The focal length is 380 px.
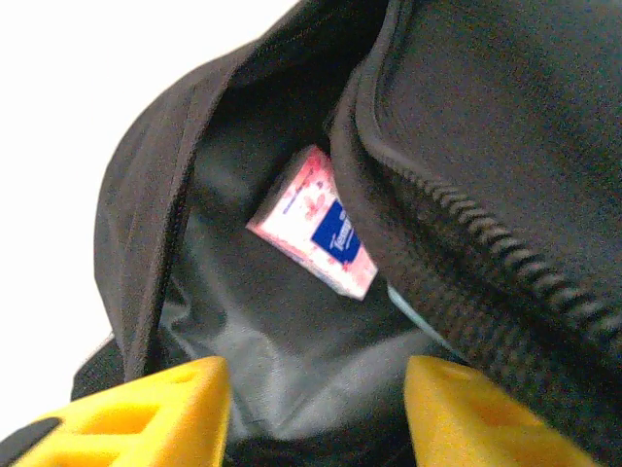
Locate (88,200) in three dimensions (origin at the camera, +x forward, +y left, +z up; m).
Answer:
(0.195, 0.115, 0.016)

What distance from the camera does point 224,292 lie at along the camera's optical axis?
0.707 feet

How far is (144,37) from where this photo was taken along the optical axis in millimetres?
204

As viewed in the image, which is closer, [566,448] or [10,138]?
[566,448]

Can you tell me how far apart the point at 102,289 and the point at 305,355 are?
4.56 inches

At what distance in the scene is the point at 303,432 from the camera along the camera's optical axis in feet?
0.733

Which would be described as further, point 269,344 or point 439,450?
point 269,344

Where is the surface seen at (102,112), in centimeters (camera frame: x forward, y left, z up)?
(19.7, 10.9, 6.2)

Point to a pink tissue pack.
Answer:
(316, 233)

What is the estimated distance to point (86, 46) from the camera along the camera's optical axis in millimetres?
192

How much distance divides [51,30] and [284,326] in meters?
0.194

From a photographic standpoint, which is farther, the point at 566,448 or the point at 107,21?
the point at 107,21

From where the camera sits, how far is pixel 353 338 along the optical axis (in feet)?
0.755

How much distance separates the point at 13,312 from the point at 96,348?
0.042 metres

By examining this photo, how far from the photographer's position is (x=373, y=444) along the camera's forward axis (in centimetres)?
23.2

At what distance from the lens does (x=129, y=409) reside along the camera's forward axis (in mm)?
72

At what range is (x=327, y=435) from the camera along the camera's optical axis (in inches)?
8.90
